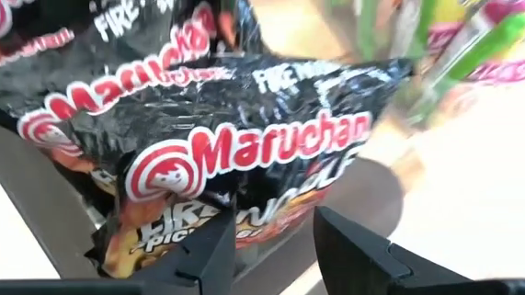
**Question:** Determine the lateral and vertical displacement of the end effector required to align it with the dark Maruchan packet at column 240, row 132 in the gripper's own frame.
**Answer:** Left 12mm and up 36mm.

